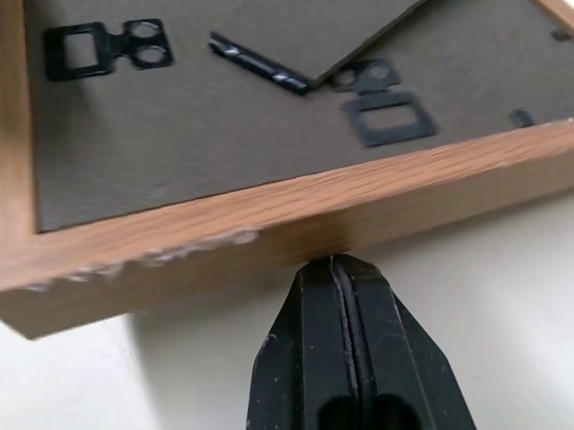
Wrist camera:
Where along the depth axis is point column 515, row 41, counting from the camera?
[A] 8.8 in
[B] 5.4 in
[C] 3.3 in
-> B
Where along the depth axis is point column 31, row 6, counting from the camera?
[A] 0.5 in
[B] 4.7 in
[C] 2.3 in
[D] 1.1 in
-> B
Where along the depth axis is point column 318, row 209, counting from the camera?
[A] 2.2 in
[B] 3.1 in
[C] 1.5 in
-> B
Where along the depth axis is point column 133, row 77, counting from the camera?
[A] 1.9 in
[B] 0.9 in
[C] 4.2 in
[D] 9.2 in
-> C
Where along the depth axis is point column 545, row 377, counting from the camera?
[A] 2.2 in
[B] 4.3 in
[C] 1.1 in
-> B
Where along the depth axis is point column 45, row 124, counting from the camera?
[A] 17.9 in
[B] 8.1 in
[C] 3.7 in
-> C
